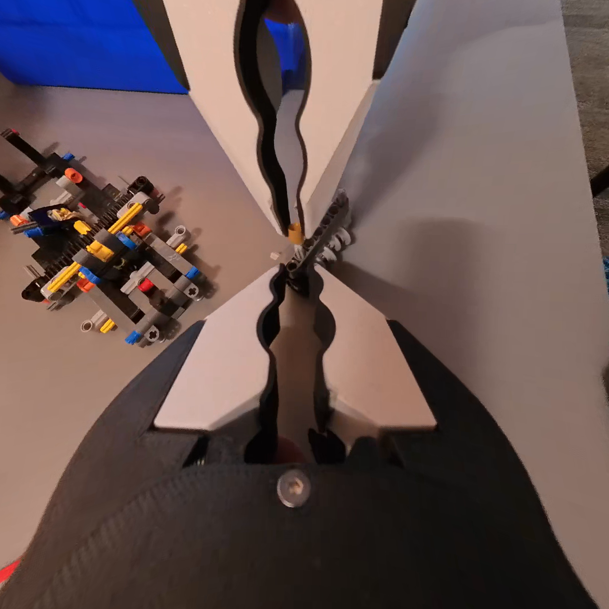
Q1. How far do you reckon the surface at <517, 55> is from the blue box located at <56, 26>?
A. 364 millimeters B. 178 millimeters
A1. A. 364 millimeters

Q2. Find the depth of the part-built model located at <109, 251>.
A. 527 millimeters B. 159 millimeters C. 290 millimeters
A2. B. 159 millimeters

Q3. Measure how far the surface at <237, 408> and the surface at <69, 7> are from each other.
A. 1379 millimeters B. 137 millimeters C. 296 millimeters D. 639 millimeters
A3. C. 296 millimeters

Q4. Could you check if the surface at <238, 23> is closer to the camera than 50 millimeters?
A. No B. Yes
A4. A. No

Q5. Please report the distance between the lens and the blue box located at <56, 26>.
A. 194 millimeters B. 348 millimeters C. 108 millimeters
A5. A. 194 millimeters

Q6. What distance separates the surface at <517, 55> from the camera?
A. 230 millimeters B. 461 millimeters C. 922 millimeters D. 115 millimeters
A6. A. 230 millimeters

